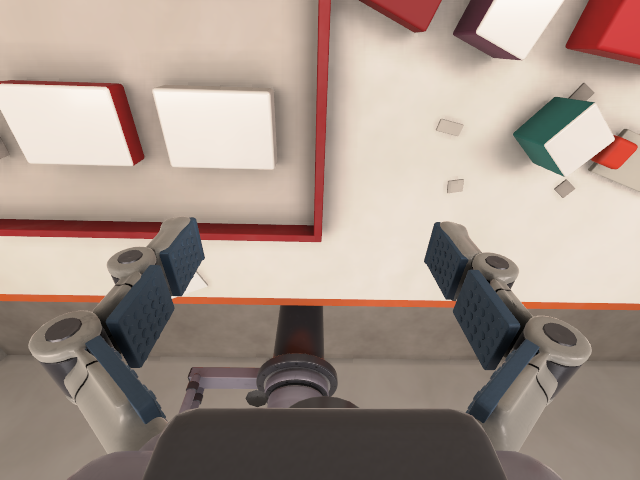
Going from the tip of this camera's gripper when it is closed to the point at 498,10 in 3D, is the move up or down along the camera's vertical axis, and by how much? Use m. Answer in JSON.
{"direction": "up", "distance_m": 0.208}

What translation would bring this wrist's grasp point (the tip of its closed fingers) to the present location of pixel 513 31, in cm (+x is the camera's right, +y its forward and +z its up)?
(18.3, 13.9, 19.5)

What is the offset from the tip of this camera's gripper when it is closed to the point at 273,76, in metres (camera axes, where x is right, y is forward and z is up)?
(-0.052, 0.206, 0.190)

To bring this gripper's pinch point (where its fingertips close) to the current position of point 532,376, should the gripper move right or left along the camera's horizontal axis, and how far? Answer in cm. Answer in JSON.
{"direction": "right", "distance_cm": 5.3}

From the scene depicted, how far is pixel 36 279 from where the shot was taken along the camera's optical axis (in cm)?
51.9

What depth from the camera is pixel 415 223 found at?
0.463 m

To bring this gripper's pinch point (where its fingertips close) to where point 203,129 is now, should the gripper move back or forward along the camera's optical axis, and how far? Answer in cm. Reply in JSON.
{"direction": "forward", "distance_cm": 20.6}

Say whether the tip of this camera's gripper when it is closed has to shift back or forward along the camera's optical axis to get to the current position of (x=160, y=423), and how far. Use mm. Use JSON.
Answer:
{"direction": "back", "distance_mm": 73}

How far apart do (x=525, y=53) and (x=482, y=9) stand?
0.059 m

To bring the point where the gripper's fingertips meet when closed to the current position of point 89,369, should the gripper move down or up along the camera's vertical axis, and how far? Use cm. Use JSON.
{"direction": "down", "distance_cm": 3.1}

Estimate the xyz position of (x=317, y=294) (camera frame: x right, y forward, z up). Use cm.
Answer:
(-0.5, 54.4, -10.0)

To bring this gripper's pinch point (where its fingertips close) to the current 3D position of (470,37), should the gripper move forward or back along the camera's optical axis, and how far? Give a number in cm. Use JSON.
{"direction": "forward", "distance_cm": 16.1}

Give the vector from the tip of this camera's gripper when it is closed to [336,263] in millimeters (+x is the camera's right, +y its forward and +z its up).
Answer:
(30, 365, -40)

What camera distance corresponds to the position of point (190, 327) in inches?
72.87

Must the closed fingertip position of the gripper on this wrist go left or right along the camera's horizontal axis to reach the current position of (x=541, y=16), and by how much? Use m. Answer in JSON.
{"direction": "right", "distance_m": 0.205}

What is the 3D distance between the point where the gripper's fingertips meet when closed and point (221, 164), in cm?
27.5

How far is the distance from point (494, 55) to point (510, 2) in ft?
0.206

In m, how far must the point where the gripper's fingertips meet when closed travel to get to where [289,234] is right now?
0.296

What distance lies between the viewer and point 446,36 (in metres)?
0.330

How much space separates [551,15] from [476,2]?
0.224 feet
